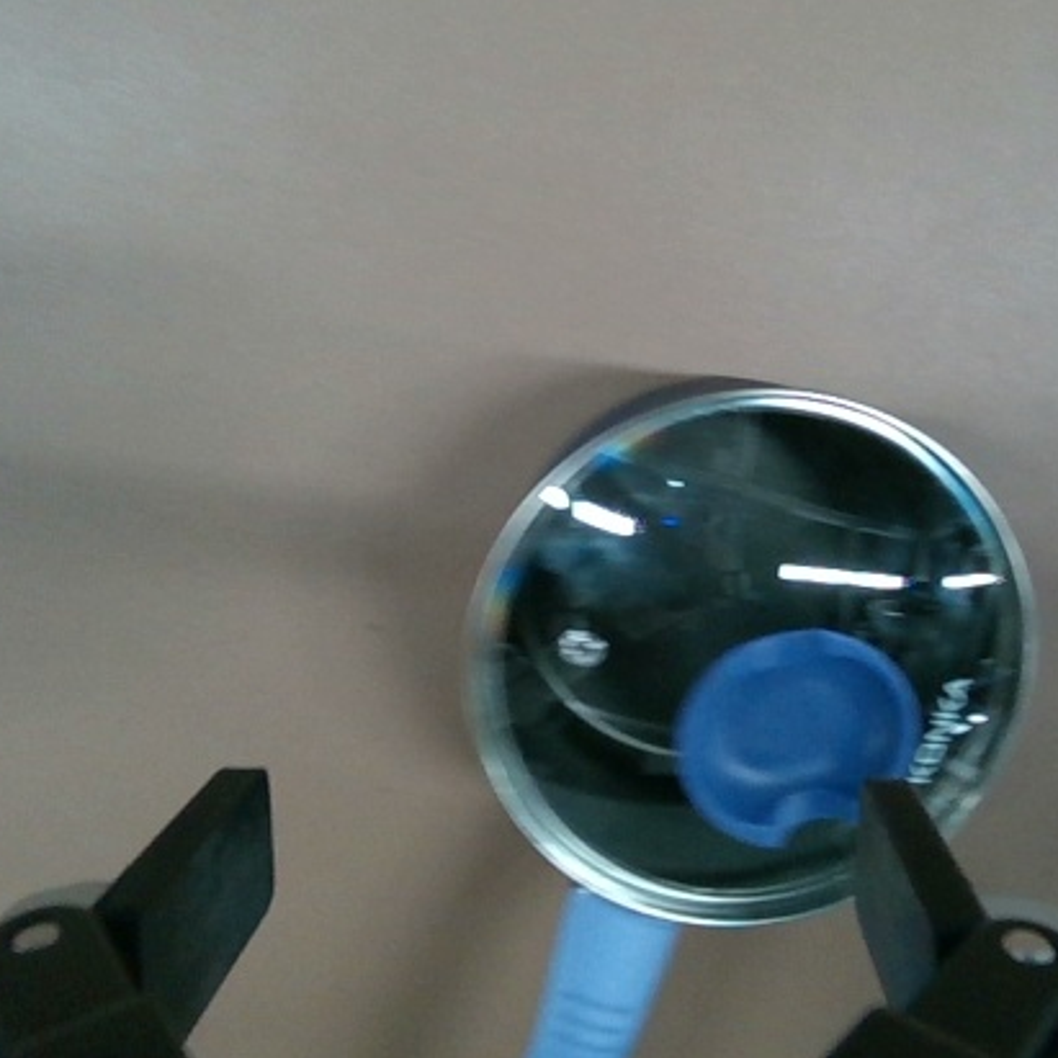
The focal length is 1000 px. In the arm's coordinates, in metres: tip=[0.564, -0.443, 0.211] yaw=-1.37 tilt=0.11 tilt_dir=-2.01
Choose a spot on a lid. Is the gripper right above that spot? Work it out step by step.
Lid: pixel (675, 575)
Going straight down, the gripper lands at: (554, 591)
Gap right in the picture ≈ 0.039 m
Gap up in the picture ≈ -0.001 m
Picture right, in the arm's axes = (cos(yaw), sin(yaw)) = (cos(-1.37), sin(-1.37)) = (0.199, -0.980)
Picture up, in the arm's axes = (-sin(yaw), cos(yaw)) = (0.980, 0.199)
Move = gap right * picture right + gap up * picture up = 0.039 * (0.199, -0.980) + (-0.001) * (0.980, 0.199) = (0.007, -0.038) m
Target = tip + move = (0.564, -0.443) + (0.007, -0.038) = (0.571, -0.481) m
Distance to move = sqrt(0.007^2 + (-0.038)^2) = 0.039 m
Lined up (within 0.02 m)? 0.039 >= 0.02, so no
